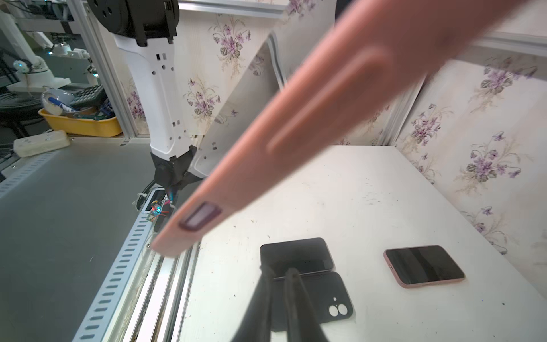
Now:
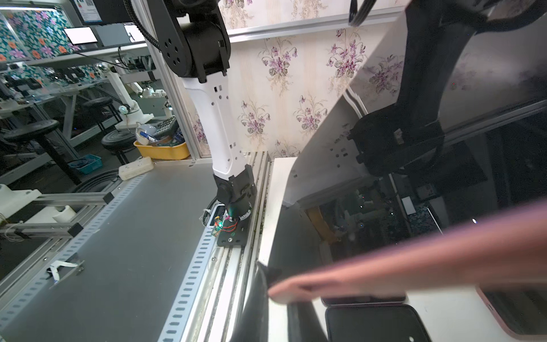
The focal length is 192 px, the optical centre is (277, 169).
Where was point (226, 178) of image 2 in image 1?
[167, 158]
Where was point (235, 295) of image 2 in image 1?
[173, 280]
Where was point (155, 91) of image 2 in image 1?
[72, 49]
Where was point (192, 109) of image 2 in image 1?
[126, 79]
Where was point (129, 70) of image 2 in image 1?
[31, 14]
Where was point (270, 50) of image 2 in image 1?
[222, 28]
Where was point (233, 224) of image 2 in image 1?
[173, 209]
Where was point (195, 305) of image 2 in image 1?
[124, 295]
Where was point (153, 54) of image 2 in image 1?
[70, 2]
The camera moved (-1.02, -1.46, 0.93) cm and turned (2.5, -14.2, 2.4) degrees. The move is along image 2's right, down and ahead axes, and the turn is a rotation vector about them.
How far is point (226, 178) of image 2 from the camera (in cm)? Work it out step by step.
In image 1: (167, 158)
Lens distortion: small
Without the rotation = (167, 158) rotated by (-2.5, 14.2, -2.4) degrees = (223, 170)
Shift in y = 170 - 178 = -8 px, too small to triangulate
Depth by eye ≈ 41.7 cm
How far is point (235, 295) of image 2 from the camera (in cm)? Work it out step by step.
In image 1: (173, 280)
Lens distortion: small, but non-square pixels can throw off triangulation
Depth by eye ≈ 37.4 cm
